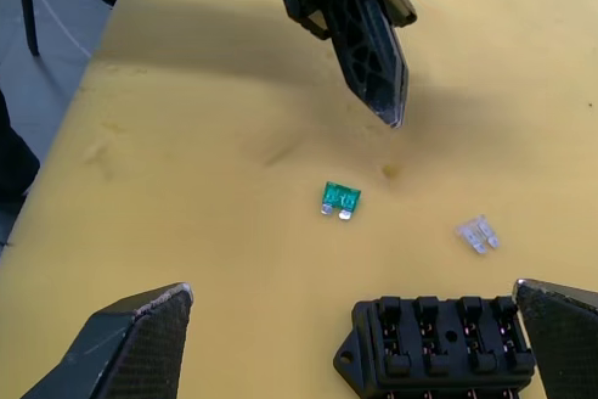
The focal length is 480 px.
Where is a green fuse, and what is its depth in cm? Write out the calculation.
Position in the image: (340, 197)
Endpoints: (323, 197), (355, 206)
Span in the image = √((355 - 323)² + (206 - 197)²) = 33 px
Actual span ≈ 1.7 cm
Distance from the camera = focal length · actual span / span in the image = 480 · 1.7 / 33 = 24.7 cm
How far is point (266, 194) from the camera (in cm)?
24.8
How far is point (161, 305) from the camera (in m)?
0.085
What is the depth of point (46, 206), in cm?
23.2
